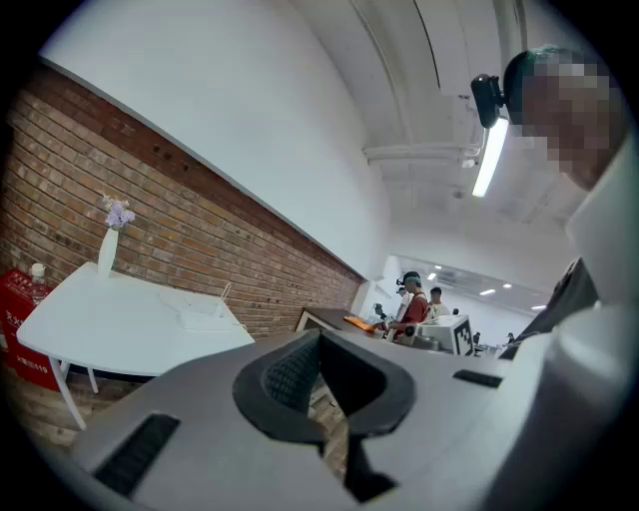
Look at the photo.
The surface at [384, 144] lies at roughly one hundred seventy-five centimetres from the camera.
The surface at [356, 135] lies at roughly one hundred forty-nine centimetres from the camera.
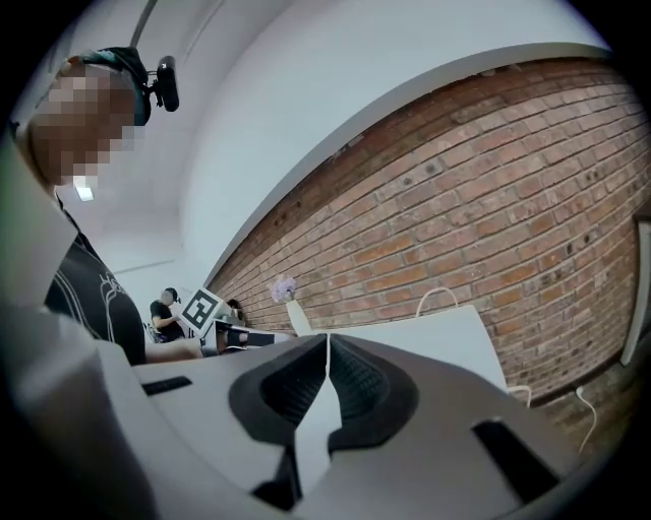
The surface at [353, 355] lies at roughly eight centimetres from the camera.
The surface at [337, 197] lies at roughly sixty centimetres from the camera.
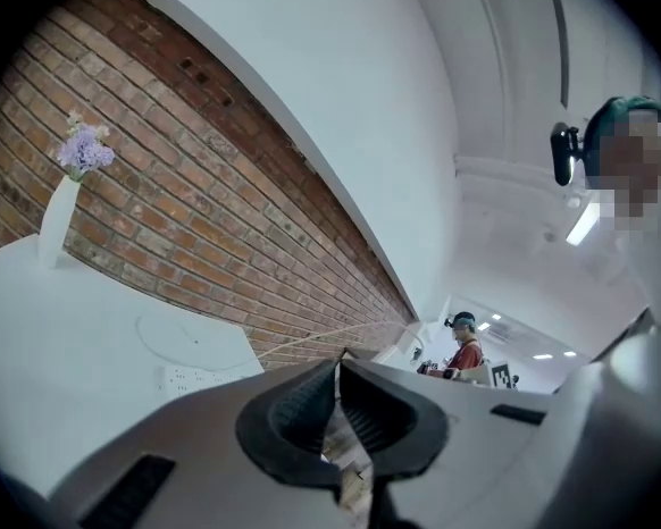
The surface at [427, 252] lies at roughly one hundred fifty-two centimetres from the camera.
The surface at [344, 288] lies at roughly one hundred six centimetres from the camera.
